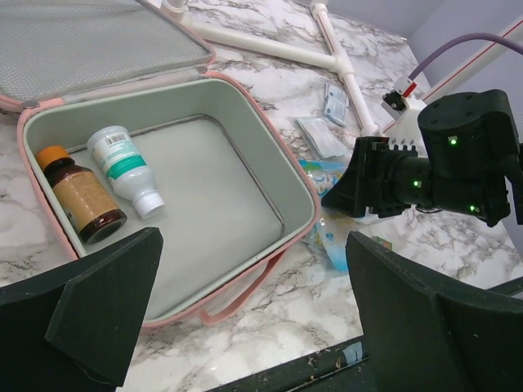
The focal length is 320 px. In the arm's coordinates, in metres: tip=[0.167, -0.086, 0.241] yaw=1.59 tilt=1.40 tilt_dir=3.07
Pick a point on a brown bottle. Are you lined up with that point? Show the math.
Brown bottle: pixel (95, 216)
Going straight down, the gripper lands at: (159, 315)
Error right in the picture ≈ -0.079 m
Error up in the picture ≈ 0.075 m
Picture right, in the arm's axes = (cos(yaw), sin(yaw)) = (cos(1.59), sin(1.59)) = (-0.019, 1.000)
Picture up, in the arm's axes = (-sin(yaw), cos(yaw)) = (-1.000, -0.019)
Move = error right * picture right + error up * picture up = -0.079 * (-0.019, 1.000) + 0.075 * (-1.000, -0.019) = (-0.073, -0.080) m
Target = tip + move = (0.167, -0.086) + (-0.073, -0.080) = (0.094, -0.166) m
Length of the move = sqrt((-0.073)^2 + (-0.080)^2) = 0.108 m
Lined up (within 0.02 m)? 0.108 >= 0.02, so no
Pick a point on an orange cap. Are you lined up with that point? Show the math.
Orange cap: pixel (53, 153)
Going straight down, the gripper lands at: (159, 315)
Error right in the picture ≈ -0.130 m
Error up in the picture ≈ 0.135 m
Picture right, in the arm's axes = (cos(yaw), sin(yaw)) = (cos(1.59), sin(1.59)) = (-0.019, 1.000)
Picture up, in the arm's axes = (-sin(yaw), cos(yaw)) = (-1.000, -0.019)
Move = error right * picture right + error up * picture up = -0.130 * (-0.019, 1.000) + 0.135 * (-1.000, -0.019) = (-0.133, -0.133) m
Target = tip + move = (0.167, -0.086) + (-0.133, -0.133) = (0.034, -0.219) m
Length of the move = sqrt((-0.133)^2 + (-0.133)^2) = 0.188 m
Lined up (within 0.02 m)? 0.188 >= 0.02, so no
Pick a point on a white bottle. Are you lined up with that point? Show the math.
White bottle: pixel (113, 150)
Going straight down, the gripper lands at: (159, 315)
Error right in the picture ≈ -0.079 m
Error up in the picture ≈ 0.149 m
Picture right, in the arm's axes = (cos(yaw), sin(yaw)) = (cos(1.59), sin(1.59)) = (-0.019, 1.000)
Picture up, in the arm's axes = (-sin(yaw), cos(yaw)) = (-1.000, -0.019)
Move = error right * picture right + error up * picture up = -0.079 * (-0.019, 1.000) + 0.149 * (-1.000, -0.019) = (-0.147, -0.082) m
Target = tip + move = (0.167, -0.086) + (-0.147, -0.082) = (0.020, -0.168) m
Length of the move = sqrt((-0.147)^2 + (-0.082)^2) = 0.168 m
Lined up (within 0.02 m)? 0.168 >= 0.02, so no
